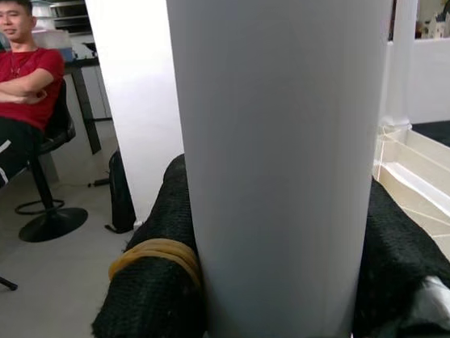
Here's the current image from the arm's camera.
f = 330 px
Compute the depth of the spot at (175, 243) in camera coordinates. (Unit: inches) Tell me briefly.
2.4 in or so.
Compute the depth of the leg seen at (279, 146) in camera coordinates. (Unit: inches) Tell me briefly.
2.1 in or so.
Compute the depth of the spot at (371, 106) in camera coordinates. (Unit: inches) Tell me briefly.
2.3 in or so.
Compute the depth of the spot at (436, 156) in camera coordinates. (Unit: inches) Tell me briefly.
17.7 in or so.
Compute the depth of the spot at (156, 206) in camera coordinates. (Unit: inches) Tell me briefly.
2.8 in or so.
